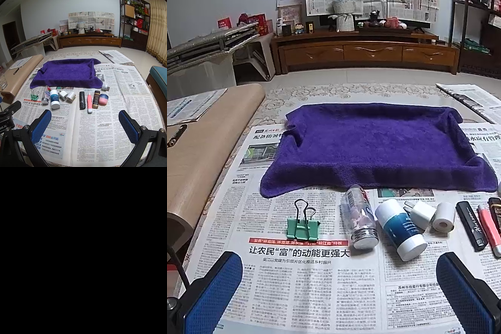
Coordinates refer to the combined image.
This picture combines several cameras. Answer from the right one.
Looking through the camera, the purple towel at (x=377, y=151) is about 0.413 m away.
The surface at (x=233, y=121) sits 0.493 m from the camera.
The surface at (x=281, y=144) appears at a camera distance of 0.398 m.
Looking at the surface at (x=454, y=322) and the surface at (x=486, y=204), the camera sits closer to the surface at (x=454, y=322).
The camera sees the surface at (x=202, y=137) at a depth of 0.433 m.
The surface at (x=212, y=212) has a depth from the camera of 0.335 m.
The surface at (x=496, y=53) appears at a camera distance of 1.911 m.
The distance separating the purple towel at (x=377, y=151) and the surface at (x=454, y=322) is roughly 0.305 m.
